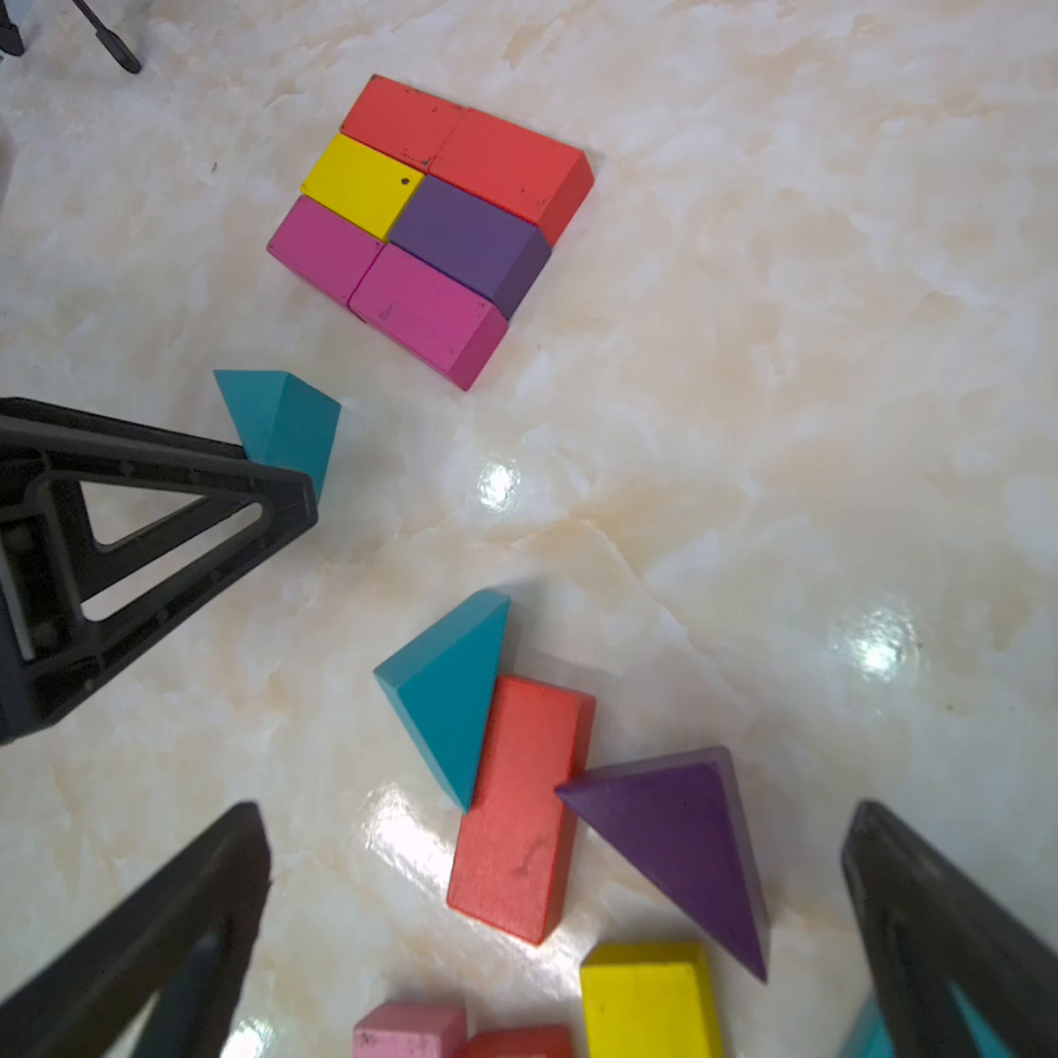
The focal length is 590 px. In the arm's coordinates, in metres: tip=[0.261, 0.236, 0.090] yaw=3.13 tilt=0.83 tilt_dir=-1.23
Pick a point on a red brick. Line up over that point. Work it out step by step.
Red brick: at (506, 890)
Going straight down, the gripper lands at: (631, 802)
Offset right in the image ≈ -0.039 m
Offset up in the image ≈ -0.024 m
Image right, in the arm's axes = (cos(yaw), sin(yaw)) = (cos(3.13), sin(3.13)) = (-1.000, 0.012)
Image up, in the arm's axes = (-sin(yaw), cos(yaw)) = (-0.012, -1.000)
Move = offset right · image right + offset up · image up = -0.039 · (-1.000, 0.012) + (-0.024) · (-0.012, -1.000) = (0.039, 0.024) m
Goal = tip + move = (0.261, 0.236) + (0.039, 0.024) = (0.300, 0.260) m
Length of the move = √(0.039² + 0.024²) = 0.046 m
Lined up already (within 0.02 m)? 0.046 ≥ 0.02, so no
